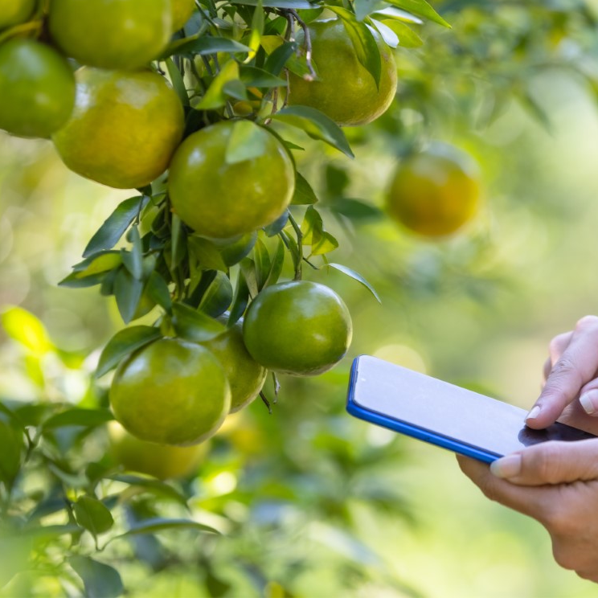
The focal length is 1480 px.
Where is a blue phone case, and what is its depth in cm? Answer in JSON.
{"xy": [411, 428], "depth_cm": 81.5}
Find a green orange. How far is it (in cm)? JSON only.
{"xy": [120, 128], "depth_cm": 67.9}
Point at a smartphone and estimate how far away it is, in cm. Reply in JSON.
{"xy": [444, 411], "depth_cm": 85.2}
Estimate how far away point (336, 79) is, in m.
0.75
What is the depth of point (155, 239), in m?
0.73
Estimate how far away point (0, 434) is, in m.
0.89
